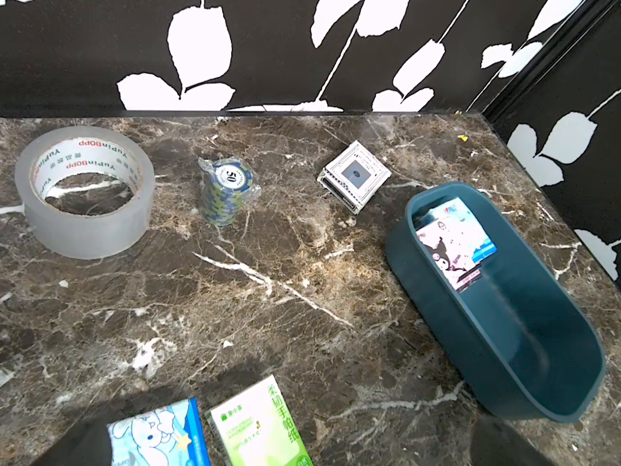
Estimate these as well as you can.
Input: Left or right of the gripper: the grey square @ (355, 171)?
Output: right
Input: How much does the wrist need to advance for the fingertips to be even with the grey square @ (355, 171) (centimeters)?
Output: approx. 38.5 cm
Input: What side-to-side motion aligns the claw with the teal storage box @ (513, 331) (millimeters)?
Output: right 268 mm
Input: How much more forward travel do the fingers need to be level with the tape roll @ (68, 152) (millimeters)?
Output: approx. 244 mm
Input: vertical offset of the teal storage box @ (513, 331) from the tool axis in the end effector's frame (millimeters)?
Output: down 217 mm
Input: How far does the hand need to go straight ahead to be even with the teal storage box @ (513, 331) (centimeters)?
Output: approx. 28.7 cm
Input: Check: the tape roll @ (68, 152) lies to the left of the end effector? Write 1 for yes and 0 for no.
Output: 1
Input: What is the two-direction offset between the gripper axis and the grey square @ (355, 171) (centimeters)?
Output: right 7.4 cm, down 5.6 cm
